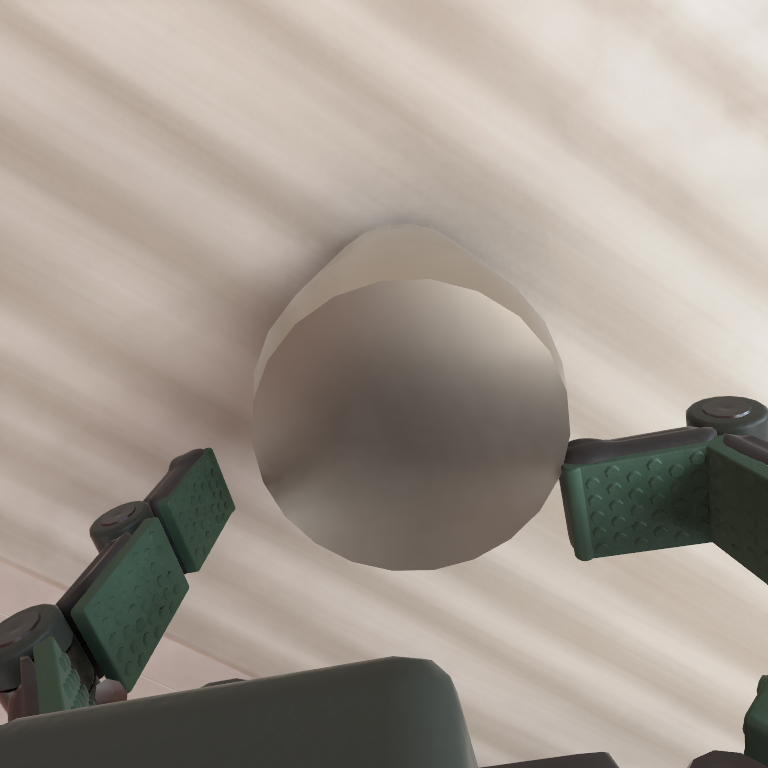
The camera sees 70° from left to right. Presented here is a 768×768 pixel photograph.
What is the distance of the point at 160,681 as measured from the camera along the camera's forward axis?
4.493 ft

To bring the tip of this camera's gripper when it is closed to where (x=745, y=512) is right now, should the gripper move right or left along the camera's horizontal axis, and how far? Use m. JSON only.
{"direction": "right", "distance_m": 0.064}

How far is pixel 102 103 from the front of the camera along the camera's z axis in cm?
23.0

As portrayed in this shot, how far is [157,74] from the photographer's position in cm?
22.6

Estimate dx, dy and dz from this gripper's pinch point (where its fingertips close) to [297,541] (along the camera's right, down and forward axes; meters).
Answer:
(-0.053, 0.066, 0.127)

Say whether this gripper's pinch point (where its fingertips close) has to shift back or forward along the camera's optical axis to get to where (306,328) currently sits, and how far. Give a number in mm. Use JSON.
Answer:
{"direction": "back", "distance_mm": 62}

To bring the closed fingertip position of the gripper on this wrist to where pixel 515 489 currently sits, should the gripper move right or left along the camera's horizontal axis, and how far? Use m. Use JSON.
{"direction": "right", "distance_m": 0.023}

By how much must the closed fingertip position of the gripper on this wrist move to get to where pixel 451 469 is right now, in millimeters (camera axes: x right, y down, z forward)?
(9, -2, -54)

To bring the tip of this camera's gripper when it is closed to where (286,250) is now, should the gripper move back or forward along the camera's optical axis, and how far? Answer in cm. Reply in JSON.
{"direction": "forward", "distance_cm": 7.7}

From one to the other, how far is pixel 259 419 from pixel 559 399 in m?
0.063

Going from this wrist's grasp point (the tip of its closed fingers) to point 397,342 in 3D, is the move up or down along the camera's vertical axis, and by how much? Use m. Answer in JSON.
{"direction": "up", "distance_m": 0.029}

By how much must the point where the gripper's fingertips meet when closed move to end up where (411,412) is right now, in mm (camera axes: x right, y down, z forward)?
(0, -15, -59)

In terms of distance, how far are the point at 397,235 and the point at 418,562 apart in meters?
0.099

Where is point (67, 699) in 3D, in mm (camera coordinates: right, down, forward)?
(-54, 54, 93)

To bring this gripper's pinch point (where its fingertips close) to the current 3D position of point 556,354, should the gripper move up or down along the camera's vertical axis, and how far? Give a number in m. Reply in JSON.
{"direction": "up", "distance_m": 0.027}

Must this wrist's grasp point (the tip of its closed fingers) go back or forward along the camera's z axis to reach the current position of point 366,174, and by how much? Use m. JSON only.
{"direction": "forward", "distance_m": 0.066}

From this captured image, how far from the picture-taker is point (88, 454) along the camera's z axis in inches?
11.18

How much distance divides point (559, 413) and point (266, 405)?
0.061m

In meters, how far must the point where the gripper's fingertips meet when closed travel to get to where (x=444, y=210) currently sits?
0.122

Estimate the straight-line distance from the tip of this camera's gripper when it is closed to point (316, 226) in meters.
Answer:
0.123
